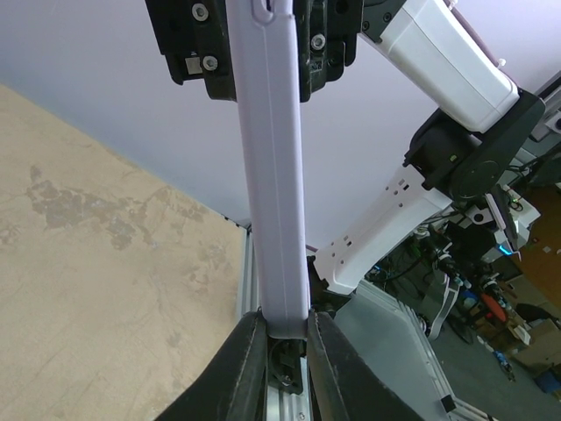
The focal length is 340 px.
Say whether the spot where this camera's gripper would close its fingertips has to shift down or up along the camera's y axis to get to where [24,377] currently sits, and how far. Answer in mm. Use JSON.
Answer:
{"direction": "down", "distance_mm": 114}

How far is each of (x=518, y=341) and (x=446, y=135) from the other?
4.528 meters

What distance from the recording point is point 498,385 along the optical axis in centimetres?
329.7

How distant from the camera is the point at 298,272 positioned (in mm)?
82

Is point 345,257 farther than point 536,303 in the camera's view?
No

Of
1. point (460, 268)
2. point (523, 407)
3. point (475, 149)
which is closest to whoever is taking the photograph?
point (475, 149)

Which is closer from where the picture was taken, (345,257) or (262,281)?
(262,281)

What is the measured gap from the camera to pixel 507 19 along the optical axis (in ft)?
2.074

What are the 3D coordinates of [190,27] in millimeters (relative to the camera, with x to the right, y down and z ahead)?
(-45, -91, 168)

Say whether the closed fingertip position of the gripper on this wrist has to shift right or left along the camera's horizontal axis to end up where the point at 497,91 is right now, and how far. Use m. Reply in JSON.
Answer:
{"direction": "right", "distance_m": 0.208}

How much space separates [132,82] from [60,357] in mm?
507

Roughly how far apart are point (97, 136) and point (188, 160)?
185mm

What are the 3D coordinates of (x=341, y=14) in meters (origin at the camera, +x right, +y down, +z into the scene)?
(0.030, -0.100, 0.173)

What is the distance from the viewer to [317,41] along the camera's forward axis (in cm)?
16.0

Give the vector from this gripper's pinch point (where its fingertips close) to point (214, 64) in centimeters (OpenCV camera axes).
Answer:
(-3.2, -10.1, 5.9)

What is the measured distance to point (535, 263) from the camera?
445.5 cm

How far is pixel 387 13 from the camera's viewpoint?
0.249m

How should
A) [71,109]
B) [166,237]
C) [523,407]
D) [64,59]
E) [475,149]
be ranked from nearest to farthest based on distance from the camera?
[475,149], [166,237], [64,59], [71,109], [523,407]

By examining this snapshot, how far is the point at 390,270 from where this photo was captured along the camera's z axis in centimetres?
320.8

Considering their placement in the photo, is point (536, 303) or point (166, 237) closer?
point (166, 237)

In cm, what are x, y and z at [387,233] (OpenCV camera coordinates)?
(13.3, 2.8, 43.4)

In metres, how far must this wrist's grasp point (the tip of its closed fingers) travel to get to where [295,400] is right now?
0.461

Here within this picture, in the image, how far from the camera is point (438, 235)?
1.645 metres

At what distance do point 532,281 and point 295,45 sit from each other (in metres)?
5.535

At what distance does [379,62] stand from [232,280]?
0.503 m

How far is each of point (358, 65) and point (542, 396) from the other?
4990mm

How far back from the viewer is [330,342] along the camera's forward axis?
71mm
